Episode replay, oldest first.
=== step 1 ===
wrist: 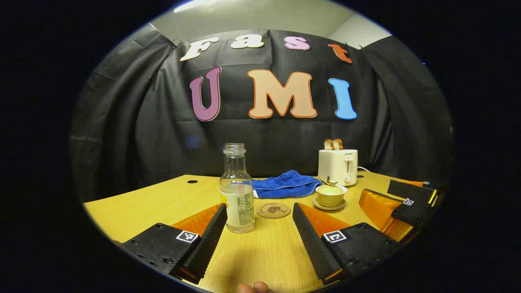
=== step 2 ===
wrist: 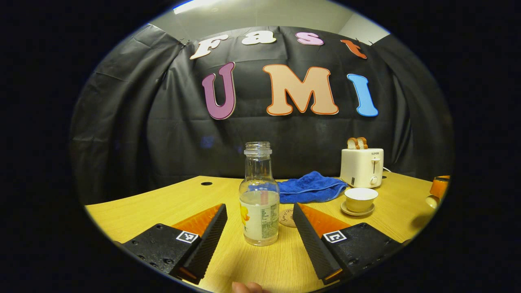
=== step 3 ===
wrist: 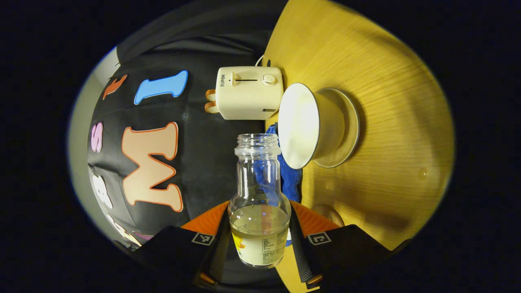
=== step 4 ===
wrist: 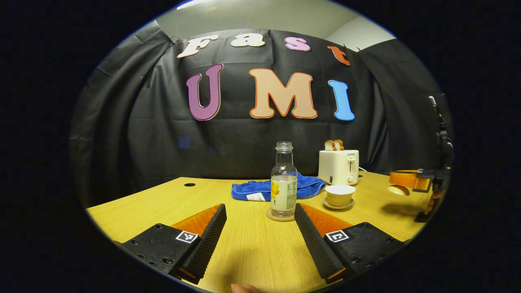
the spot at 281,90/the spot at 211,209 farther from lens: The spot at 281,90.
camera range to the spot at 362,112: 23.7 inches.
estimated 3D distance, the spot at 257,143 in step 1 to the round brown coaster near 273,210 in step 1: 14.6 inches.
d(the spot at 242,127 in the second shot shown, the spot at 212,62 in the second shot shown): 20.7 inches.
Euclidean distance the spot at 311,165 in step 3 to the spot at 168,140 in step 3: 19.3 inches.
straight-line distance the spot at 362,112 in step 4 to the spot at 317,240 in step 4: 34.4 inches.
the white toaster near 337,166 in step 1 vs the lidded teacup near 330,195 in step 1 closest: The lidded teacup.
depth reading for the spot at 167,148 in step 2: 25.1 inches.
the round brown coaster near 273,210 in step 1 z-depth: 12.3 inches.
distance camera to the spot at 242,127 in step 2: 23.0 inches.
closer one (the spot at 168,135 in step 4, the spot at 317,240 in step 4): The spot at 317,240 in step 4.
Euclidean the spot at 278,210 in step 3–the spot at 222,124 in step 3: 17.3 inches.
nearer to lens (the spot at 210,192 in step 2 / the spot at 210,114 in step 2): The spot at 210,192 in step 2.
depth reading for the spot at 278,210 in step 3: 3.7 inches.
